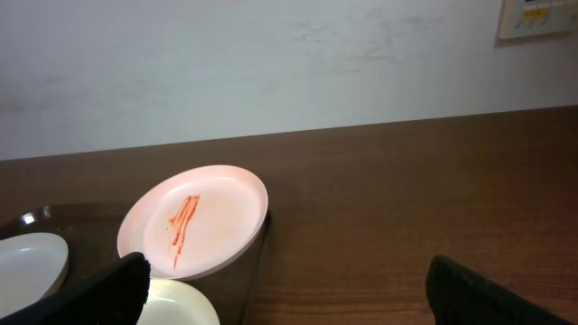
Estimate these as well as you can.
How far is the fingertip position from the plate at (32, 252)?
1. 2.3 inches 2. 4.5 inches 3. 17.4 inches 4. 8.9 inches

3

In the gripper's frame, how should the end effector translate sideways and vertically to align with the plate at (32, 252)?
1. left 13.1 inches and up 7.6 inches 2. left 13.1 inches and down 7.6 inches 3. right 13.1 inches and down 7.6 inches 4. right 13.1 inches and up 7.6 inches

2

